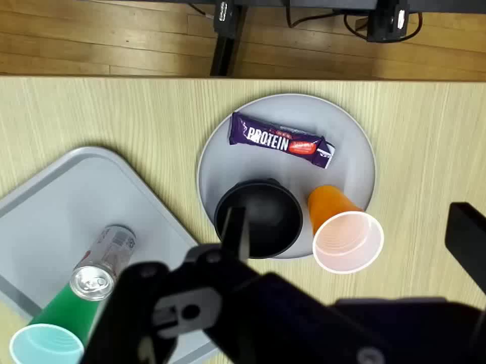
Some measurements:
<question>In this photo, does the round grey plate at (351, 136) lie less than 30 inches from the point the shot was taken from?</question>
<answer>yes</answer>
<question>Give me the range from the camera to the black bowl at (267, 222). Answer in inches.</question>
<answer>22.4 inches</answer>
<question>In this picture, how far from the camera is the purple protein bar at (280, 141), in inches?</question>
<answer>20.2 inches</answer>
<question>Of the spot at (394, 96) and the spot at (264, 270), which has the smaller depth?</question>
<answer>the spot at (394, 96)</answer>
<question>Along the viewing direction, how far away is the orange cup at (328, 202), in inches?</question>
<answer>20.0 inches</answer>
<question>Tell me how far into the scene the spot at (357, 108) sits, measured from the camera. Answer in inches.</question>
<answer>20.2 inches</answer>
